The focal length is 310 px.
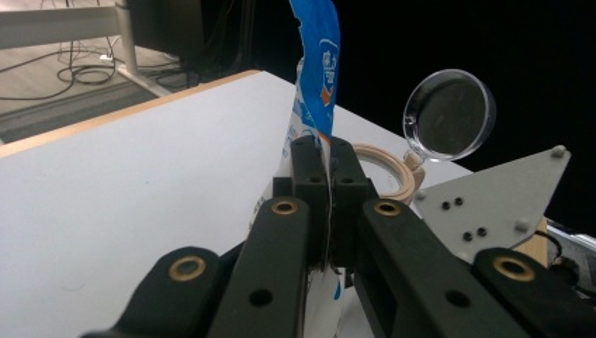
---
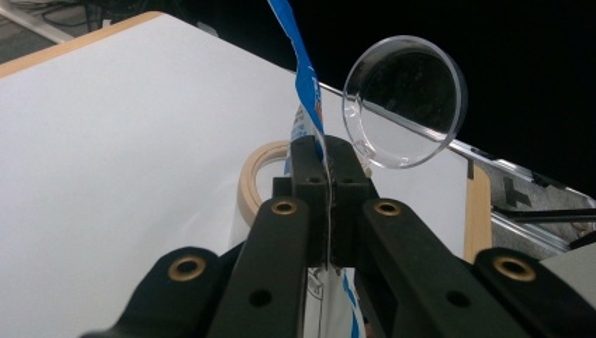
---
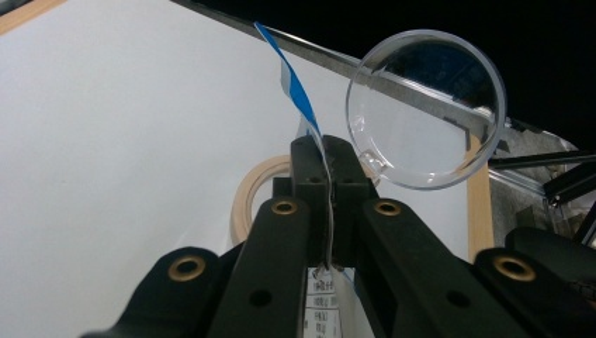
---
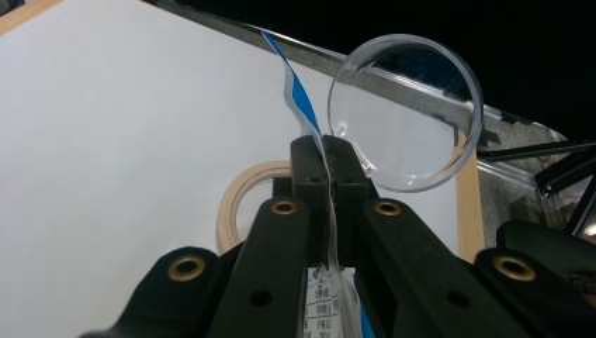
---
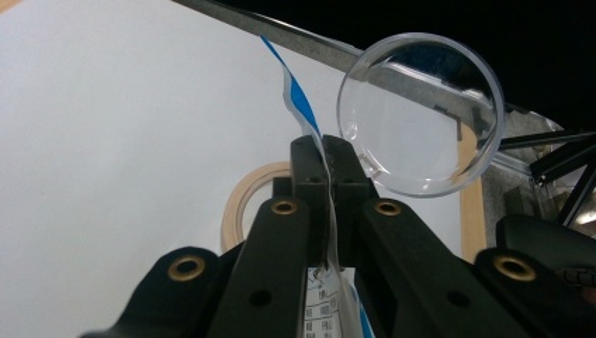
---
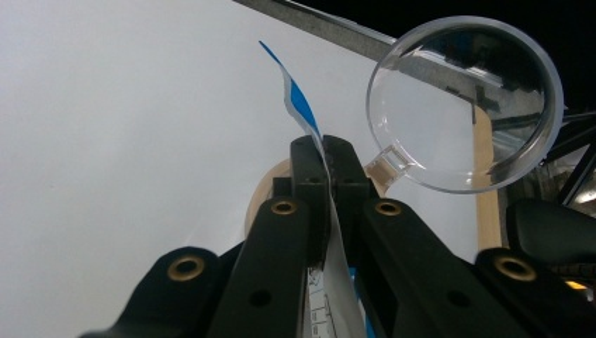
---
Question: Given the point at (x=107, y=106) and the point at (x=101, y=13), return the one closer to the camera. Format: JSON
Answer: {"value": "point at (x=107, y=106)"}

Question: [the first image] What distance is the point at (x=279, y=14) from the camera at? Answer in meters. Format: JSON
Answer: {"value_m": 1.41}

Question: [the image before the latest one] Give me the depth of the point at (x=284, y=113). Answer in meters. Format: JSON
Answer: {"value_m": 0.33}

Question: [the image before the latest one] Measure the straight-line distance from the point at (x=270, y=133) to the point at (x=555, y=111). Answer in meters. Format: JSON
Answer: {"value_m": 1.51}

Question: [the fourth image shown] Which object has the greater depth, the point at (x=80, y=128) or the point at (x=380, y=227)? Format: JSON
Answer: {"value": "point at (x=80, y=128)"}

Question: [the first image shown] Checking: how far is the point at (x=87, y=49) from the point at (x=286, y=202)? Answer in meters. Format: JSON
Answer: {"value_m": 2.48}

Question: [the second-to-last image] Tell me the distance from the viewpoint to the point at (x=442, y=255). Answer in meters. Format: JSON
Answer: {"value_m": 0.06}

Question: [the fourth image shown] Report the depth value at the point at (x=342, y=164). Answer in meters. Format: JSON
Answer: {"value_m": 0.10}

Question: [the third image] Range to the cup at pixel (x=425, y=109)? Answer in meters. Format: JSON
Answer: {"value_m": 0.16}

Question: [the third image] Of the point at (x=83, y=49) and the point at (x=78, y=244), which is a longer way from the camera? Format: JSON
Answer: {"value": "point at (x=83, y=49)"}

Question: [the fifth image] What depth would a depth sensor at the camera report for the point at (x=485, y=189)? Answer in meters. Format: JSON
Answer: {"value_m": 1.27}

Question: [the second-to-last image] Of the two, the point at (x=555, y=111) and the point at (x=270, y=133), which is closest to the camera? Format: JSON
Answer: {"value": "point at (x=270, y=133)"}

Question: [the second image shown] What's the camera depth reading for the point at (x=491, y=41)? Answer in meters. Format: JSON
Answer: {"value_m": 0.82}

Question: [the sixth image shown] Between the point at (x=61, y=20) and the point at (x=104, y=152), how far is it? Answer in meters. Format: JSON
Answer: {"value_m": 0.15}

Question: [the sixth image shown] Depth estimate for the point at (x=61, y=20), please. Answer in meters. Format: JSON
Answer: {"value_m": 0.28}

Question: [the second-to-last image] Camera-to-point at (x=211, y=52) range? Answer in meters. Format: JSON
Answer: {"value_m": 0.34}

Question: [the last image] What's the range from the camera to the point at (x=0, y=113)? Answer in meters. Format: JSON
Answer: {"value_m": 0.23}

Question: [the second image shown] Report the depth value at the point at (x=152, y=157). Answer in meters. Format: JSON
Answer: {"value_m": 0.30}

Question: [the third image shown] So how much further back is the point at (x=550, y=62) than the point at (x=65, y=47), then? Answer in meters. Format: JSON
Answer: {"value_m": 0.66}

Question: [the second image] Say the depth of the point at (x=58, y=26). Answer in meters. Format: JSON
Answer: {"value_m": 1.44}

